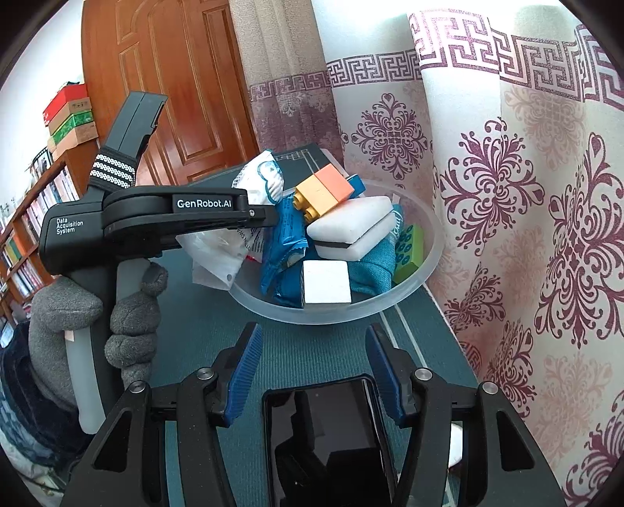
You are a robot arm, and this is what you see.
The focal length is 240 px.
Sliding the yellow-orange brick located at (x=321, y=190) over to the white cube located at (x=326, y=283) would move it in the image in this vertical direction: down.
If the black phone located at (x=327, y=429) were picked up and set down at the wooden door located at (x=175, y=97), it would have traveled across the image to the left.
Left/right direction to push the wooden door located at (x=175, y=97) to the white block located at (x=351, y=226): right.
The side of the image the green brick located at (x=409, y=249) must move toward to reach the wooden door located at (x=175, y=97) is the left.
